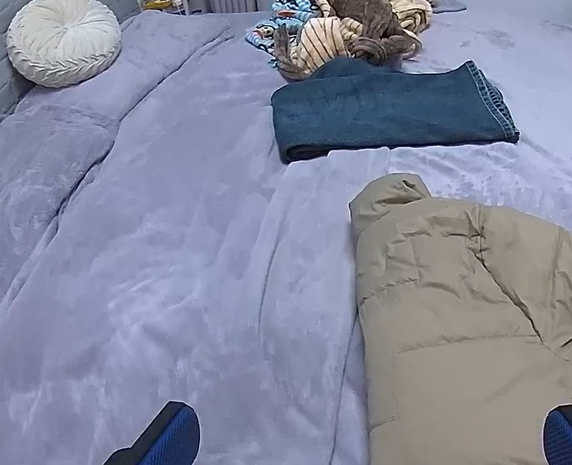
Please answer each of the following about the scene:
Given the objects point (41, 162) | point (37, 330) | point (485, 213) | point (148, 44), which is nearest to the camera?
point (485, 213)

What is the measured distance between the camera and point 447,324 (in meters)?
0.324

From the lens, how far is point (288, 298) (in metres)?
0.484

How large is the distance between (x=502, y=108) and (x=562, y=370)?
59.0 cm

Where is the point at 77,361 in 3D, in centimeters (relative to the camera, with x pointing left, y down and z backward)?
(26.7, 14.7, -45.1)

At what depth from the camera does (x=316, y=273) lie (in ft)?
1.668

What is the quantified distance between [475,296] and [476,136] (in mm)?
438

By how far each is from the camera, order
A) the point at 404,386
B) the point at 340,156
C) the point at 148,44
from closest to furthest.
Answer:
the point at 404,386 < the point at 340,156 < the point at 148,44

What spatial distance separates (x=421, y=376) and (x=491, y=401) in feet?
0.201

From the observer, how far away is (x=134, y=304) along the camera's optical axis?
50.2cm

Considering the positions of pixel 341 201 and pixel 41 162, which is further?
pixel 41 162

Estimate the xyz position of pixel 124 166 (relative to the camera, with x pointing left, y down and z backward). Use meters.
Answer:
(0.294, -0.123, -0.703)

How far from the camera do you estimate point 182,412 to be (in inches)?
4.05

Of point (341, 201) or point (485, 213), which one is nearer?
point (485, 213)

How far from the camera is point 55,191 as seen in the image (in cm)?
77.0

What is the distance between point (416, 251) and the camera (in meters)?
0.387

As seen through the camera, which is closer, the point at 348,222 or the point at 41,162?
the point at 348,222

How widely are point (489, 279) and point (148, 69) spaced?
1089 millimetres

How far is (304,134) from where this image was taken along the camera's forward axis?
69.5 cm

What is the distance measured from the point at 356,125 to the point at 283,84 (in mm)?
238

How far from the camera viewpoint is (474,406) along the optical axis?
26.8 cm

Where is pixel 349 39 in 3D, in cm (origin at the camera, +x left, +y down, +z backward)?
(-11.6, -41.3, -80.6)

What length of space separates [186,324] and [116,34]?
1028mm
